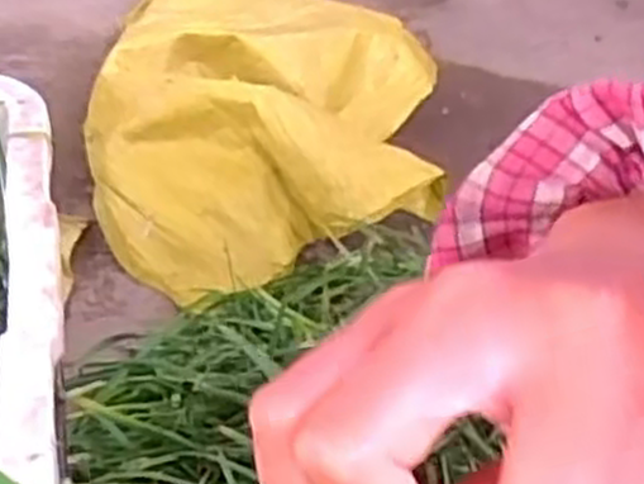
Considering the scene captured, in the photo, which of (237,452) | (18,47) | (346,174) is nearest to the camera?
(237,452)

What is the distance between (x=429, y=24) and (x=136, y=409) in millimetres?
1089

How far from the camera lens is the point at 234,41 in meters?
1.247

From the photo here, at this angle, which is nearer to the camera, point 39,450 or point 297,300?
point 39,450

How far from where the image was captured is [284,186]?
3.795ft

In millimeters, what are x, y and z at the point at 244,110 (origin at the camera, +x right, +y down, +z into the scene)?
(-88, -149, 1151)

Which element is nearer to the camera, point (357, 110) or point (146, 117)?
point (146, 117)

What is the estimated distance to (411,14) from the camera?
1.774 metres

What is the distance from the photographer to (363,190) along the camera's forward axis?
112.8 centimetres

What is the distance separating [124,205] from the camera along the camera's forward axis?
1.132m

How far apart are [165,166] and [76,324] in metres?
0.210

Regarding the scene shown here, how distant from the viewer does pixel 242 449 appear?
803mm

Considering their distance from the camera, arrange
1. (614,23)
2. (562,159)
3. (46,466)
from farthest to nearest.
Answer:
1. (614,23)
2. (46,466)
3. (562,159)

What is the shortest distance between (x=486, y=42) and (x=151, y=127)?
78.5 centimetres

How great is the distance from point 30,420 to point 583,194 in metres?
0.278

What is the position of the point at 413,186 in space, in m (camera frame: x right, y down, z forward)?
(0.104, -0.063, 1.163)

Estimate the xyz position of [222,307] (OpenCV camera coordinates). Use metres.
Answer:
(-0.103, 0.067, 1.046)

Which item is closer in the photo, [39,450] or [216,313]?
[39,450]

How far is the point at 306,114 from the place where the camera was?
115.6 centimetres

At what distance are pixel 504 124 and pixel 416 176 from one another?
45.1 centimetres

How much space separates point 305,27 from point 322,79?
0.078 meters

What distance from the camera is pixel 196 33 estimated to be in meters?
1.222

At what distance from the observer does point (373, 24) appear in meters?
1.375
